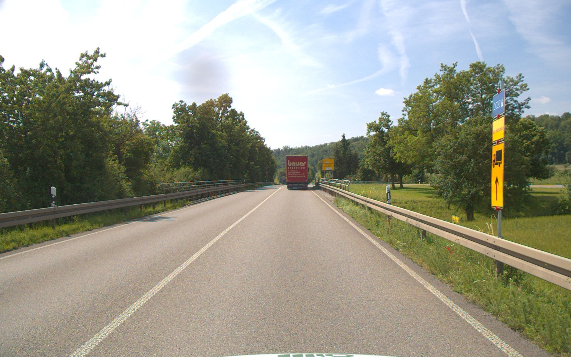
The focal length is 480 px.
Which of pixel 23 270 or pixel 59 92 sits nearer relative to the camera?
pixel 23 270

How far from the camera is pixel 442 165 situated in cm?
3619

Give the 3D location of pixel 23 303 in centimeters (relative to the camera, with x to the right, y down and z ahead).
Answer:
(-325, 148, 583)

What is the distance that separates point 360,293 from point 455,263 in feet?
7.02

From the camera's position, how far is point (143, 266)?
27.2 feet

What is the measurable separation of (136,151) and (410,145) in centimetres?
3907

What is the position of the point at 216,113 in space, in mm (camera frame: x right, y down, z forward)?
(-8934, -7178, 58551)

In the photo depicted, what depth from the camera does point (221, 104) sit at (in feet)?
218

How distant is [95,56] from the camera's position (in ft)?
69.3

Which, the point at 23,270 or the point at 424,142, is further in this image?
the point at 424,142

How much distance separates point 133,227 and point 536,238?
17723 millimetres

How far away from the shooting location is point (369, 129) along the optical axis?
7907 centimetres

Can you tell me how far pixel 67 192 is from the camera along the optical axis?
18.6 meters

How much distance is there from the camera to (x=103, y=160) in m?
21.8

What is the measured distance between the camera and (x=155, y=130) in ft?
232

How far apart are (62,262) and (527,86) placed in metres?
61.6

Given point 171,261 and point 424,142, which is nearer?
point 171,261

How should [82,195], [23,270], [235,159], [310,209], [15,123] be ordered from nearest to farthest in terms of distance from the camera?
[23,270] < [15,123] < [82,195] < [310,209] < [235,159]

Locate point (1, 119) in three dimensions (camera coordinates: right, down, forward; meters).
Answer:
(-12.18, -2.27, 20.30)

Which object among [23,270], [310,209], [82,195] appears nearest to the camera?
[23,270]

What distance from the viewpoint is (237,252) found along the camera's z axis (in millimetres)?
9893

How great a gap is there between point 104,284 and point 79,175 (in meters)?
14.4

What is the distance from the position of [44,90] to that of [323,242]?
13.0 meters
